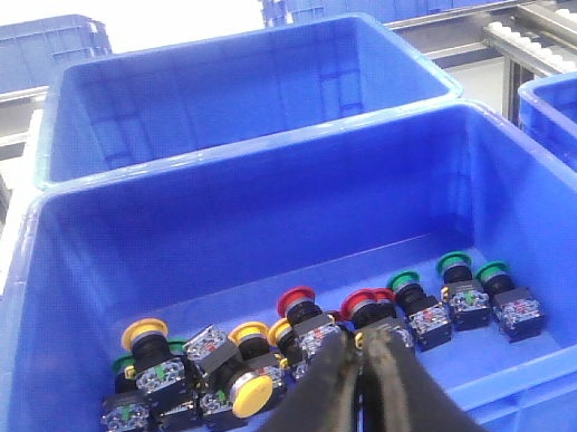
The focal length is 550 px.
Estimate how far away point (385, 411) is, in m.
0.08
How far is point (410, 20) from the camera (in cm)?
120.8
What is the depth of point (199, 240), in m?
0.54
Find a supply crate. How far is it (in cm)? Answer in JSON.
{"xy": [125, 111], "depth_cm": 75.5}
